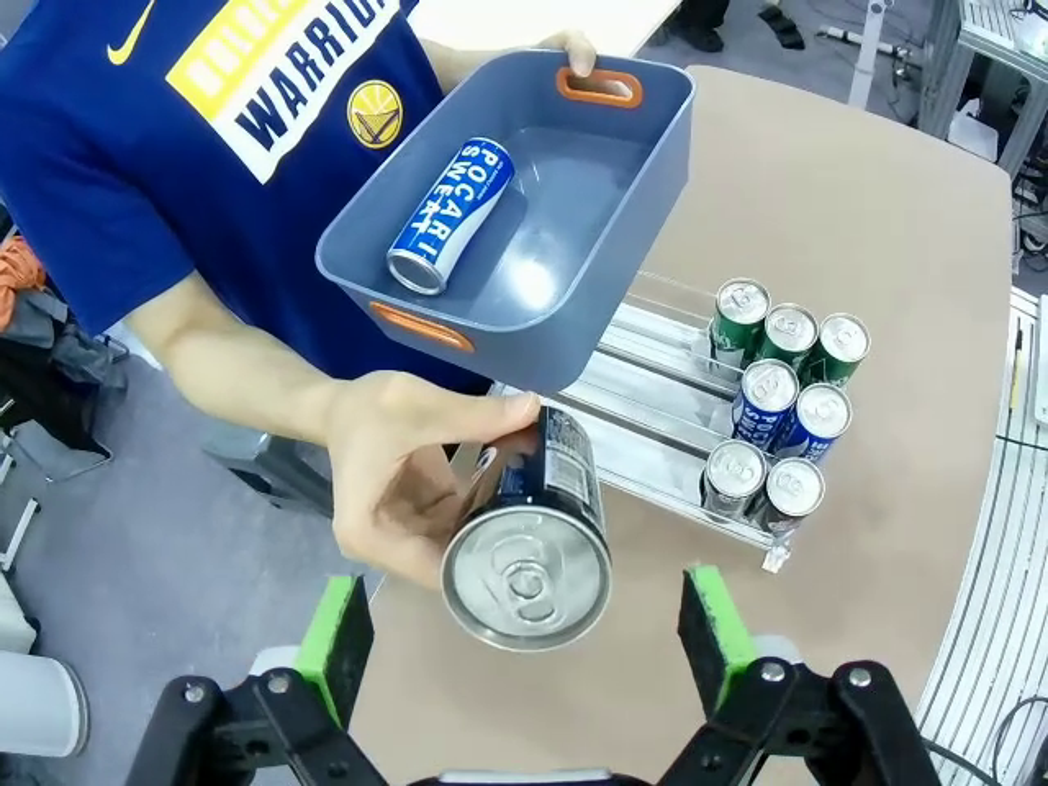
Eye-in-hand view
Input: To swap the blue can at pixel <423, 254> and the blue-and-white can at pixel <821, 416>, which way should someone at the camera slide the blue can at pixel <423, 254>, left or right?
Output: Right
Input: Moving your eyes downward from the top of the picture, which do you hit first: the blue can at pixel <423, 254> or the blue-and-white can at pixel <821, 416>?
Output: The blue can
Input: The blue-and-white can at pixel <821, 416> should sit in the middle of the final image. Adding canvas is not allowed, only trimming: which side, right or left?
Output: Left
Input: If this photo were turned upside down, which would then appear lower in it: the blue-and-white can at pixel <821, 416> or the blue can at pixel <423, 254>?
Output: The blue can
